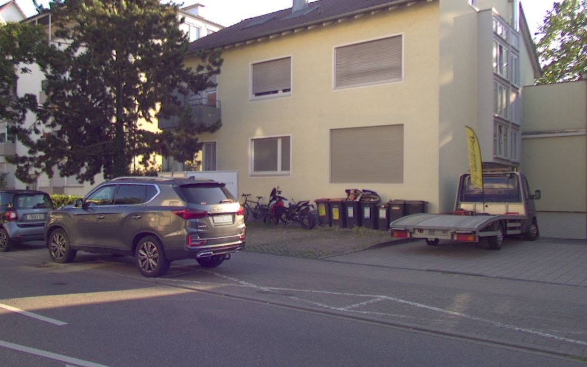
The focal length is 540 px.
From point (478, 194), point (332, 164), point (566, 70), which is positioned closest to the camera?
point (478, 194)

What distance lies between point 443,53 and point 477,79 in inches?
143

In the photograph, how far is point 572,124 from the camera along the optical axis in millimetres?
27016

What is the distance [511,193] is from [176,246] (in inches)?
470

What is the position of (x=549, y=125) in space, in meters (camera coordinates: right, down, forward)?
(11.88, -2.67, 27.50)

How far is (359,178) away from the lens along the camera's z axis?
2015cm

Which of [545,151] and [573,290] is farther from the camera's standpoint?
[545,151]

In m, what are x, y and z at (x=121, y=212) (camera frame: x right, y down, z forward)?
(-3.30, 0.56, 10.11)

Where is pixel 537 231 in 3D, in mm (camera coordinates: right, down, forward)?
(7599, 1473, 18450)

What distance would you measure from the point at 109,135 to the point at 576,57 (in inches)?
1709

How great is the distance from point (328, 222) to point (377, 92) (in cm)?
484

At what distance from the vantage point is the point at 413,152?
1906 cm

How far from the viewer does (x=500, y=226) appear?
14.9 metres

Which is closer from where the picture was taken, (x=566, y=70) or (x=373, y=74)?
(x=373, y=74)

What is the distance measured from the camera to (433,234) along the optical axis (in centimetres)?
1357

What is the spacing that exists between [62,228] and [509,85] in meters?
19.3

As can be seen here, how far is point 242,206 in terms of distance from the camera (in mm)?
10430

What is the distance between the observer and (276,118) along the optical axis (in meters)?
22.2

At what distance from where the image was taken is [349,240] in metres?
16.3

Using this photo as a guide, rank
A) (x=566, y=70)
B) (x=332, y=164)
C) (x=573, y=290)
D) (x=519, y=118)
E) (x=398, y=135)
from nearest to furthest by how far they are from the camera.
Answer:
(x=573, y=290) → (x=398, y=135) → (x=332, y=164) → (x=519, y=118) → (x=566, y=70)

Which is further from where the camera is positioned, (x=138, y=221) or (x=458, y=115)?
(x=458, y=115)

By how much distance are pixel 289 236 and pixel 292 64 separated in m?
7.88

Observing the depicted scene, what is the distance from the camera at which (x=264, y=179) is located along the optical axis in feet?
73.9
